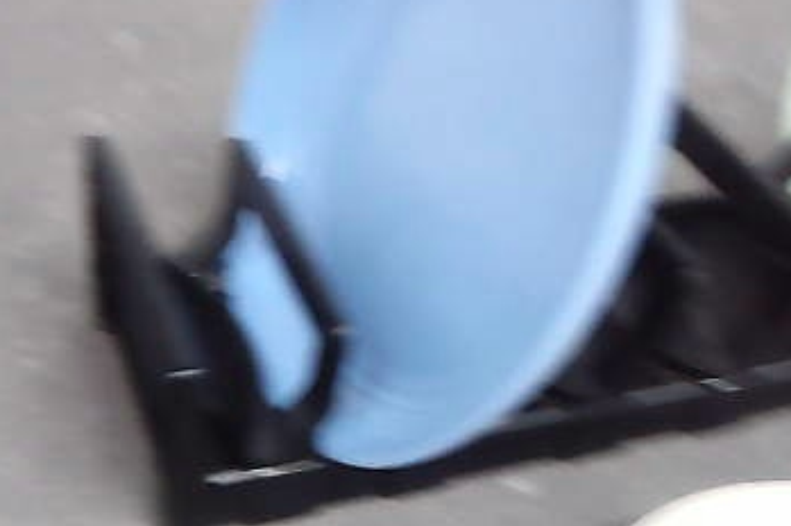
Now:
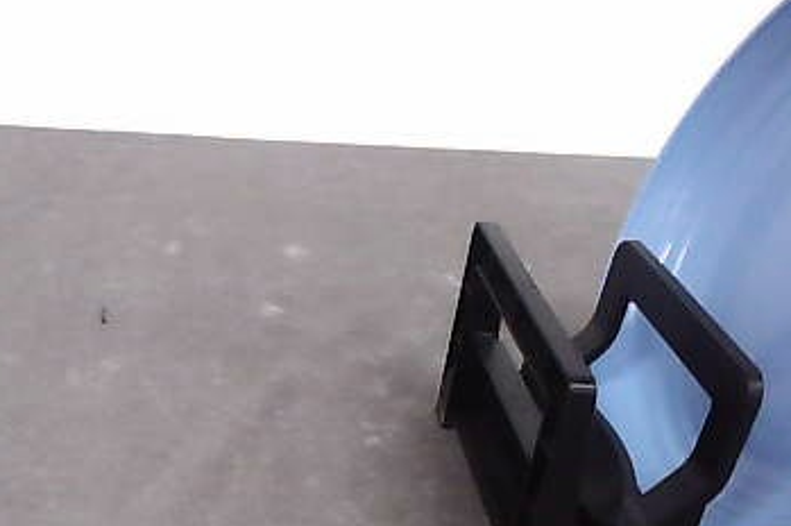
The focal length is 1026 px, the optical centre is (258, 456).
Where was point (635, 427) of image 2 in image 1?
[261, 324]
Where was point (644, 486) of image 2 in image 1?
[270, 400]
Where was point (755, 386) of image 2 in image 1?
[347, 332]
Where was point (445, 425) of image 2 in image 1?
[102, 330]
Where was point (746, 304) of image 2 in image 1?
[357, 190]
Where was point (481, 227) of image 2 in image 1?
[94, 144]
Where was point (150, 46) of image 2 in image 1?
out of view
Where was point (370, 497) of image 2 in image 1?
[32, 437]
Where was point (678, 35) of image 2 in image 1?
out of view
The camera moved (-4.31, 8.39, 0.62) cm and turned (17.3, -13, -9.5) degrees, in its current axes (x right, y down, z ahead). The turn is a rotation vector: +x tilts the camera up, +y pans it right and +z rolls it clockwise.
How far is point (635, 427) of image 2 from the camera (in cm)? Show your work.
In image 1: (261, 324)
Lens distortion: small
With the camera's turn undone = (261, 324) rotated by (-17.3, 13, 9.5) degrees = (496, 659)
Shift in y = 659 - 427 = 232 px
Pixels from centre = 659 - 456 = 203 px
Depth = (focal length * move down - pixels from centre * move ahead) / shift = (1026 * 8.39 - 203 * 0.62) / 232 = (8608.14 - 125.86) / 232 = 8482.28 / 232 = 36.6 cm
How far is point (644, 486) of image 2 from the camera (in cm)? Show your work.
In image 1: (270, 400)
Lens distortion: small
With the camera's turn undone = (270, 400) rotated by (-17.3, 13, 9.5) degrees = (495, 742)
Shift in y = 742 - 486 = 256 px
Pixels from centre = 742 - 456 = 286 px
Depth = (focal length * move down - pixels from centre * move ahead) / shift = (1026 * 8.39 - 286 * 0.62) / 256 = (8608.14 - 177.32) / 256 = 8430.82 / 256 = 32.9 cm
